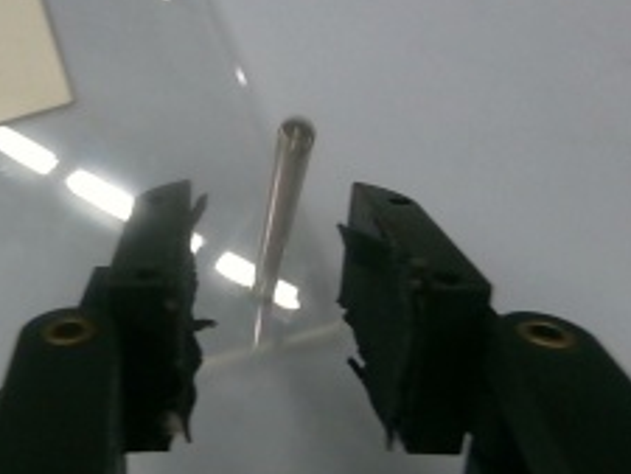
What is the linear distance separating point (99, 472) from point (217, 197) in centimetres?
12.3

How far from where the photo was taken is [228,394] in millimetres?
145

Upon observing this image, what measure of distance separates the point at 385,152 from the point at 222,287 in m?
0.064

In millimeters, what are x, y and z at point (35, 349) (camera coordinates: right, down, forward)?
(-31, 13, 64)

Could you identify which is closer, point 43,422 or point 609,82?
point 43,422

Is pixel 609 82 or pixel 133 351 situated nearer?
pixel 133 351

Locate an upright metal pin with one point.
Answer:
(279, 208)

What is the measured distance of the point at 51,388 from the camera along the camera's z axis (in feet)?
0.193

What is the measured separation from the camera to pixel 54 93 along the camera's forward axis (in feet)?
0.579

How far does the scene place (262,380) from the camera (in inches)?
5.83

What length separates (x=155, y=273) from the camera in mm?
76

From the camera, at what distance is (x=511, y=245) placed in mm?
176

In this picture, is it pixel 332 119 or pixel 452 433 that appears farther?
pixel 332 119

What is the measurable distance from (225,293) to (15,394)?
99 mm

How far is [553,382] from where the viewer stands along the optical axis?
68 millimetres

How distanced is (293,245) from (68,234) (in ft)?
0.200

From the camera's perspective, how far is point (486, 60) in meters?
0.208

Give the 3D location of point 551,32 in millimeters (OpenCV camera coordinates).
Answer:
(78, -69, 218)
